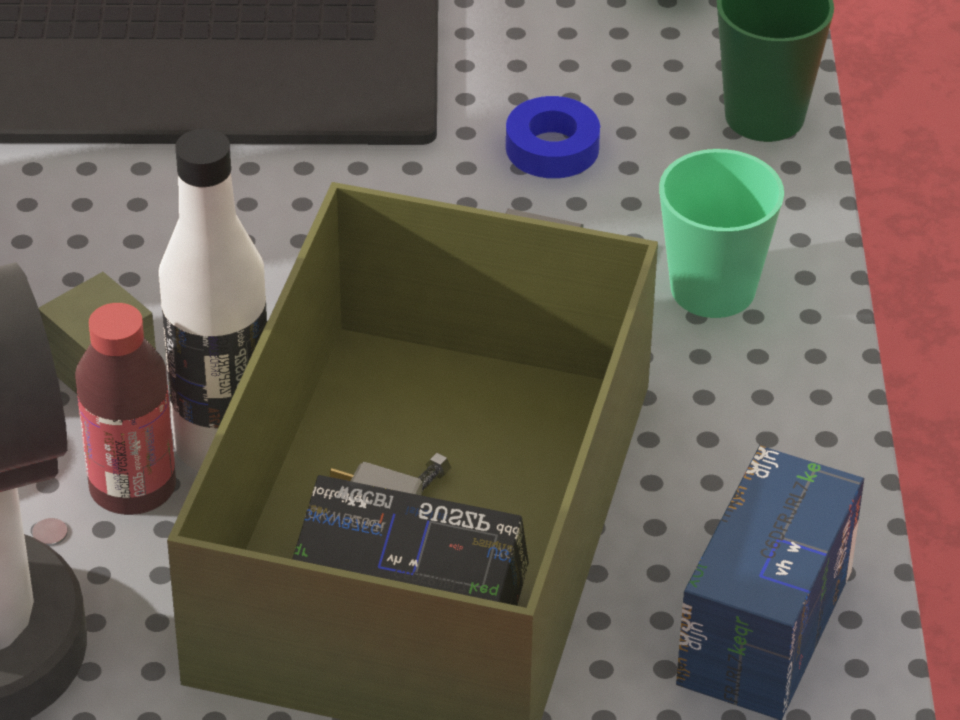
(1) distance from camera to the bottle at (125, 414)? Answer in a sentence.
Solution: The bottle at (125, 414) lies at roughly 5.6 feet from the camera.
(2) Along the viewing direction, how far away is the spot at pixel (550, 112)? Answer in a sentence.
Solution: Judging by eye, the spot at pixel (550, 112) is 6.6 feet from the camera.
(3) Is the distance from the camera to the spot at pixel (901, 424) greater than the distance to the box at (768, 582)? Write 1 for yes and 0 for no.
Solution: 1
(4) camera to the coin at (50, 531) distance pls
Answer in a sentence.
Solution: The coin at (50, 531) lies at roughly 5.8 feet from the camera.
